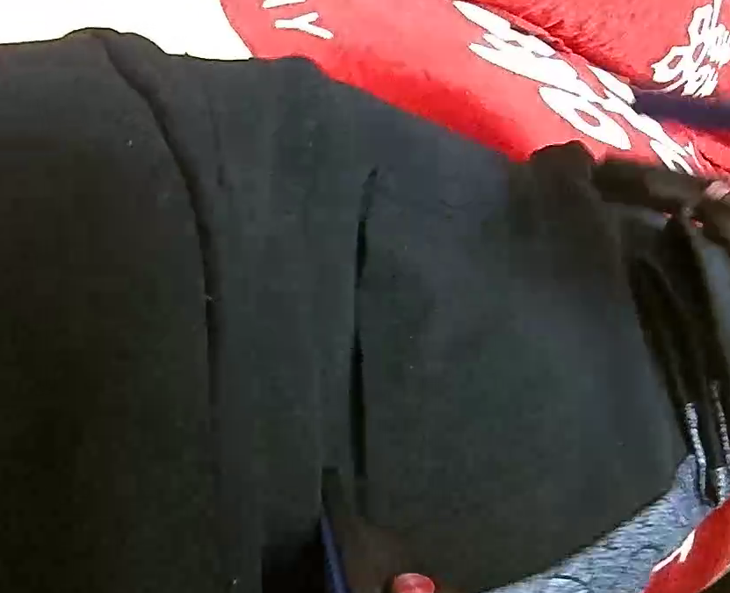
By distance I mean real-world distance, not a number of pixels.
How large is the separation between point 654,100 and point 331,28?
21.09 inches

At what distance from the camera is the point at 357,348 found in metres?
0.141

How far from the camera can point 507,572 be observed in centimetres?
14.4

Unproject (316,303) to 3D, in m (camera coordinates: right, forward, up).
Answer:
(-0.012, 0.130, -0.002)

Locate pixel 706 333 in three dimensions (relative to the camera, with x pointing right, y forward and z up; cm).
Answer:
(18.2, 24.4, -1.4)

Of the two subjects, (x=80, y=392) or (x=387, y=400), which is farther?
(x=387, y=400)

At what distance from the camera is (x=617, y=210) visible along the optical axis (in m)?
0.270

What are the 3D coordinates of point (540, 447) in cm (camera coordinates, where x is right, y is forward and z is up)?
(6.0, 16.8, -4.8)

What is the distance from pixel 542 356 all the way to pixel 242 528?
0.424 ft

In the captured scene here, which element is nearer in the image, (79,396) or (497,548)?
(79,396)

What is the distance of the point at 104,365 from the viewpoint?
0.077 metres

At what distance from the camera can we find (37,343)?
0.070 m

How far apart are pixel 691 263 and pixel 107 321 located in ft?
0.905

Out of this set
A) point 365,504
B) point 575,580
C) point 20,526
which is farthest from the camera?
point 575,580

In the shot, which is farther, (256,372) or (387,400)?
(387,400)

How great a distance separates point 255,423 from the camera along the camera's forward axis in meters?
0.099

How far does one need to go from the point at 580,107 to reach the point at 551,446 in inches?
14.28

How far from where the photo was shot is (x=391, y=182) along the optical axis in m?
0.174

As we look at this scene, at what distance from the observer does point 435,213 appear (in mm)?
184

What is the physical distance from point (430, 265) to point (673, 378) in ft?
0.540

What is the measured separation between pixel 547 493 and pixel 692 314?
0.150 meters

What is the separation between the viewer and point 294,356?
11.2cm

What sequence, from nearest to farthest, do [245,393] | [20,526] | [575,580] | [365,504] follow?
[20,526] → [245,393] → [365,504] → [575,580]
